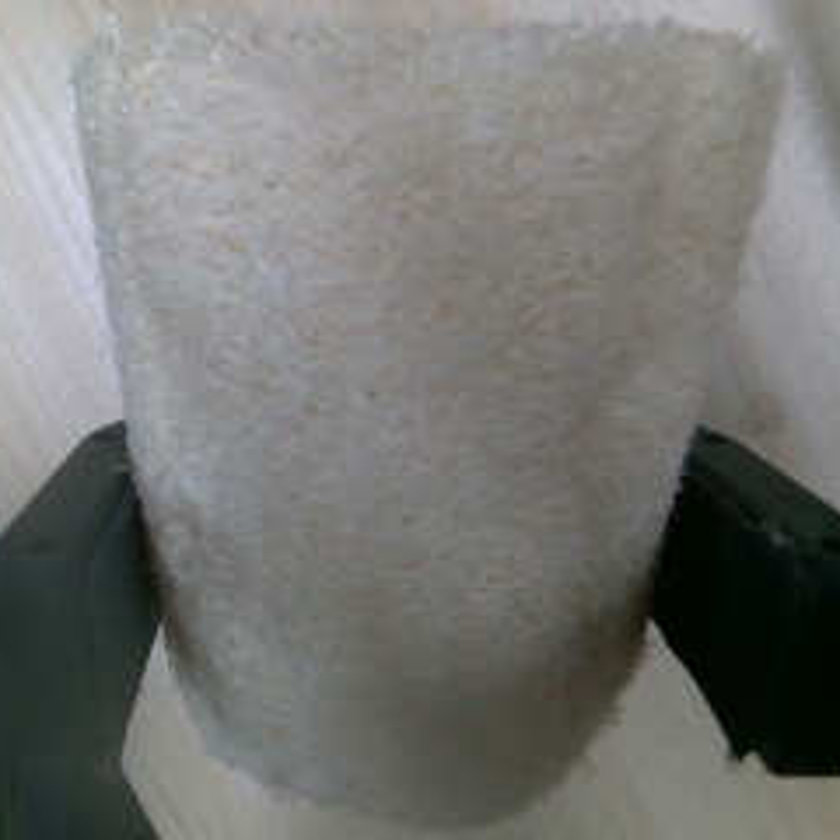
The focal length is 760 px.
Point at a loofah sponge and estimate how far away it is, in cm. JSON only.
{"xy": [421, 218], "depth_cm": 5.2}
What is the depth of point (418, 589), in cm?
6.7
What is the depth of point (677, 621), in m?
0.09
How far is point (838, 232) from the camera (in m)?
0.10
